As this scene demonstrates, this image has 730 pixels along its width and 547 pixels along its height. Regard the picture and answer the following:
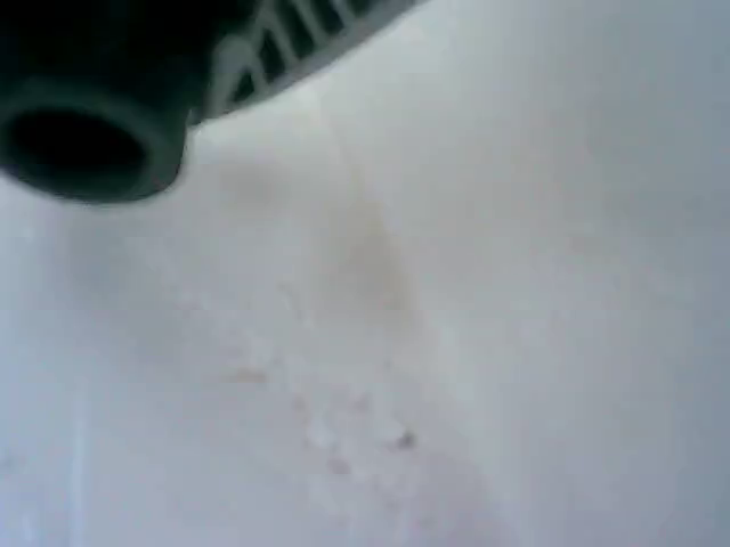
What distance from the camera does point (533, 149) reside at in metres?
0.15

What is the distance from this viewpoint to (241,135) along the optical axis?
15.5 centimetres

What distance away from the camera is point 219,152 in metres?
0.16

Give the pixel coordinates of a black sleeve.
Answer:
(90,139)

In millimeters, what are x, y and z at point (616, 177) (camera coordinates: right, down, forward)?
(73, -25, 146)

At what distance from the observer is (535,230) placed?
15.4 centimetres

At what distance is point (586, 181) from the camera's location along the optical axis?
14.8 centimetres

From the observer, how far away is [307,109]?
0.493ft

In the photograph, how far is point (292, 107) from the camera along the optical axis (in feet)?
0.49

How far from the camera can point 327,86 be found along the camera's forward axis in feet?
0.48
